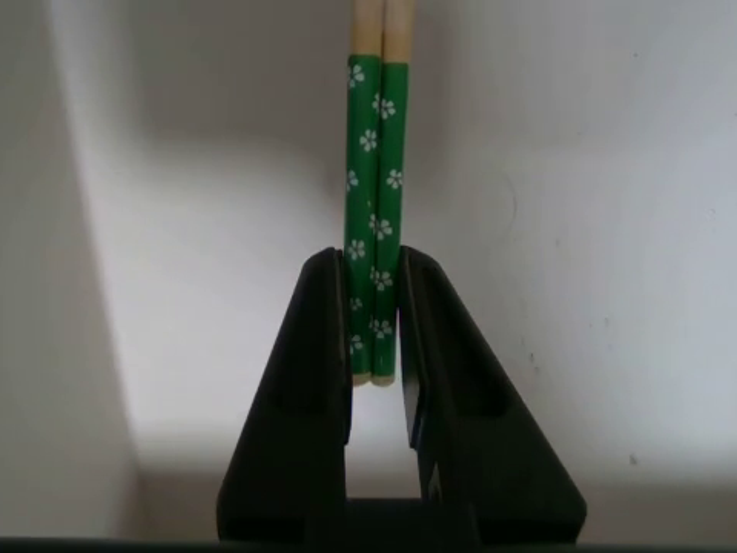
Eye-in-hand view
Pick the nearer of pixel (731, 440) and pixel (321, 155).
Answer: Pixel (321, 155)
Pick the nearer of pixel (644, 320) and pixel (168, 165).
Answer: Pixel (168, 165)
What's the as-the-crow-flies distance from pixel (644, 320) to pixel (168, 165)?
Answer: Approx. 18.4 cm
